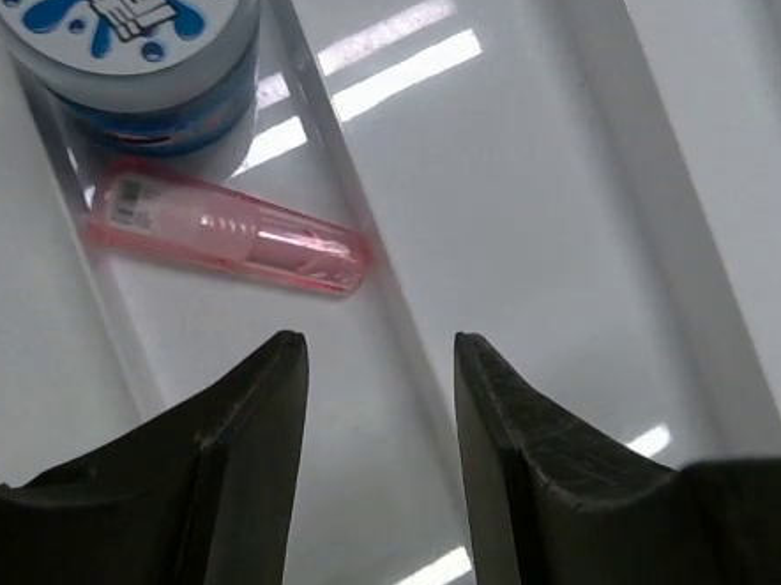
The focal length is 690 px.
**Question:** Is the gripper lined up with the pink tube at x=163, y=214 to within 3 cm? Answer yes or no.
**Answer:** No

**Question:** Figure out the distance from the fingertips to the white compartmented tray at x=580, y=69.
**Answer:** I'd put it at 15.9 cm.

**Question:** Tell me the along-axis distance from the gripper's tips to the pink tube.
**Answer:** Roughly 6.3 cm.

